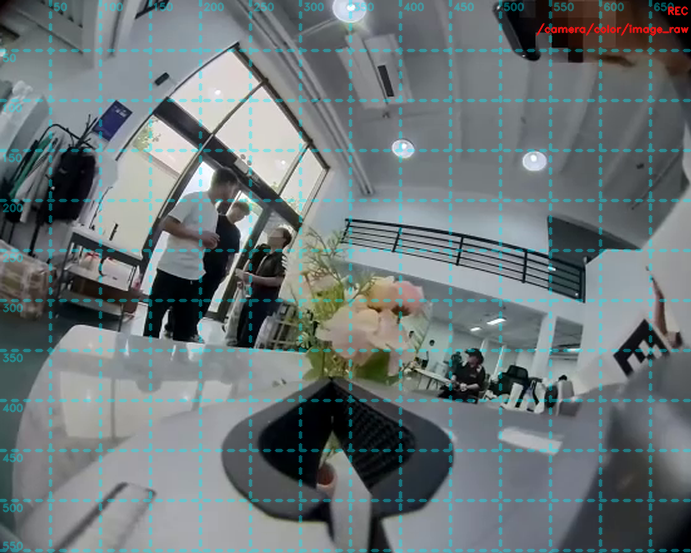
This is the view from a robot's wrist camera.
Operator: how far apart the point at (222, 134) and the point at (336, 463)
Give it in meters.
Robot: 3.79 m
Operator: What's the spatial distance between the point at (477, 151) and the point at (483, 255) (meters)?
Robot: 2.64 m
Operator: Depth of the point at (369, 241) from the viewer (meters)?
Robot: 4.75 m
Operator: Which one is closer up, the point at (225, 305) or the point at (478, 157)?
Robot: the point at (225, 305)
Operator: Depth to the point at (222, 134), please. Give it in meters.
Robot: 2.26 m
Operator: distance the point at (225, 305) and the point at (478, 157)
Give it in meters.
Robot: 6.55 m
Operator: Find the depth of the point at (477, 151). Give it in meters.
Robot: 3.70 m
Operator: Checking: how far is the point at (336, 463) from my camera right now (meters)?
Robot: 0.25 m
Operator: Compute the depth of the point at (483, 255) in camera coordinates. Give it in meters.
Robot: 3.57 m
